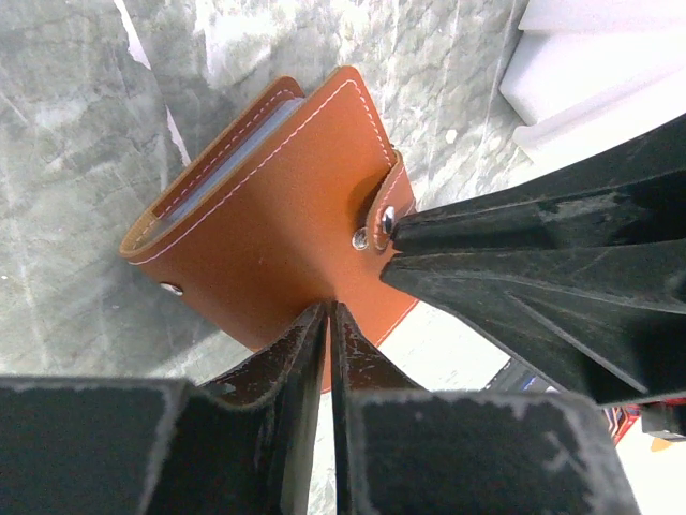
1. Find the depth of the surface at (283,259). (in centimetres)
approx. 12.7cm
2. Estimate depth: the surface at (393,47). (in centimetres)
approx. 15.1cm
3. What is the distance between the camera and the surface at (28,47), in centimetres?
approx. 8.7cm
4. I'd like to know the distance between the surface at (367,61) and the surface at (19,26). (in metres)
approx. 0.098m
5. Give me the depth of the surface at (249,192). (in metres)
approx. 0.110m
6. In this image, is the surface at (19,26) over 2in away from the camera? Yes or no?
yes
